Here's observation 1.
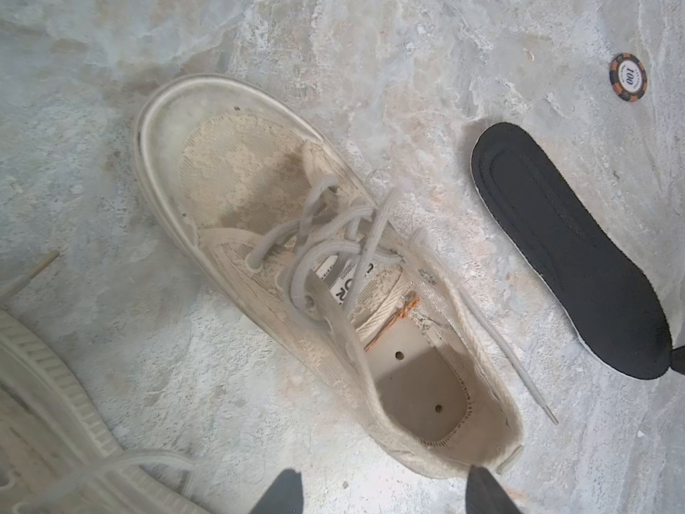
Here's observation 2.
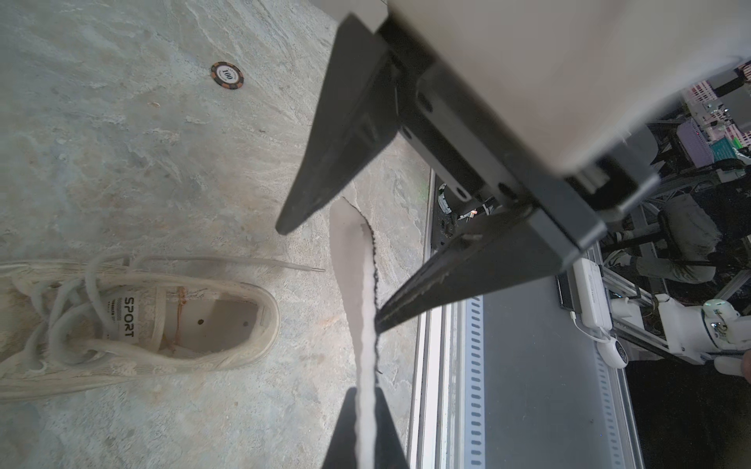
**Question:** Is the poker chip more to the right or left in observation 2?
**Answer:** Left.

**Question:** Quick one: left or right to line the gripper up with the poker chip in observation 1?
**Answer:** Right.

